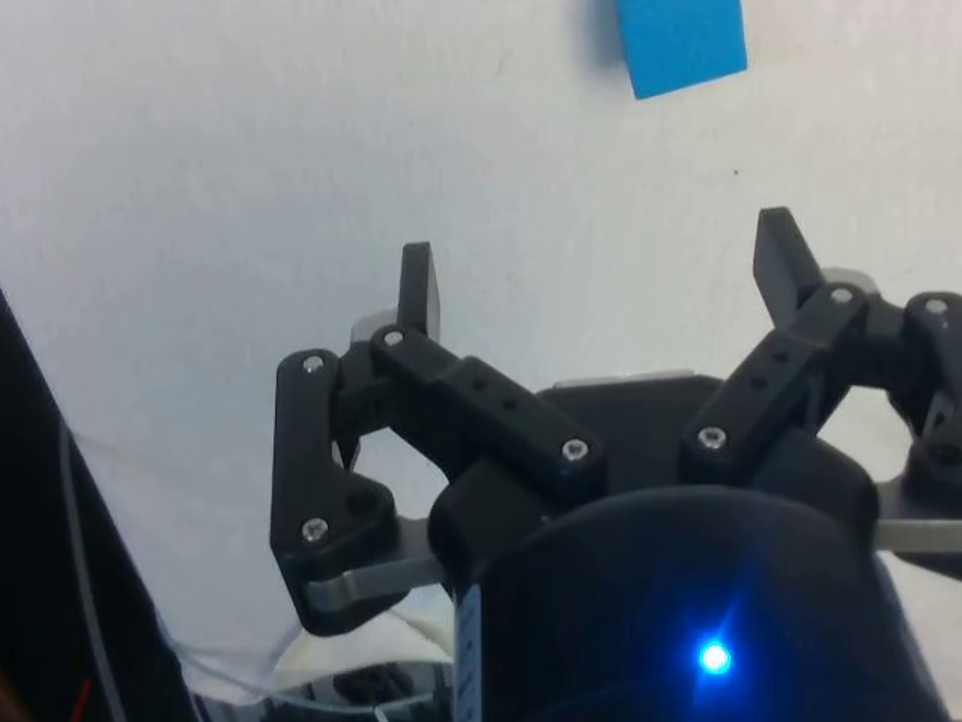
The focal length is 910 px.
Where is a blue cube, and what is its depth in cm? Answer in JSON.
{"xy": [681, 44], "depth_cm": 39.5}
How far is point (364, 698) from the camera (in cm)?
84.2
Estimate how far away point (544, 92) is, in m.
0.466
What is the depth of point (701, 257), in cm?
52.8
